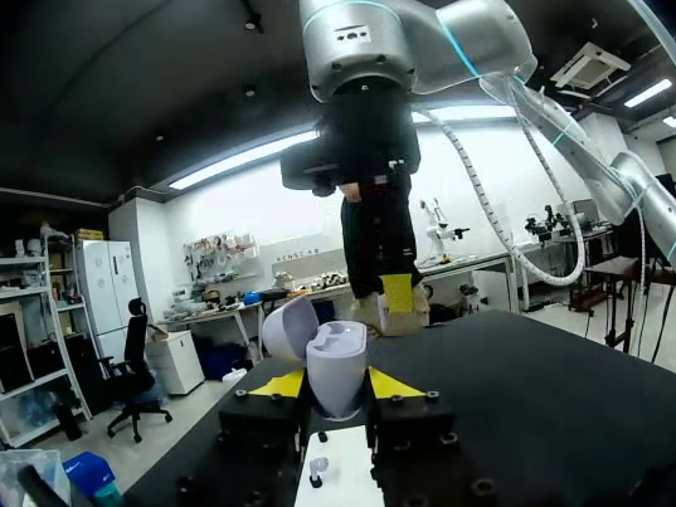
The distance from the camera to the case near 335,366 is 0.10 m.
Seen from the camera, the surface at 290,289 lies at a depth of 2.88 m.
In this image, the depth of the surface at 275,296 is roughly 2.61 m.
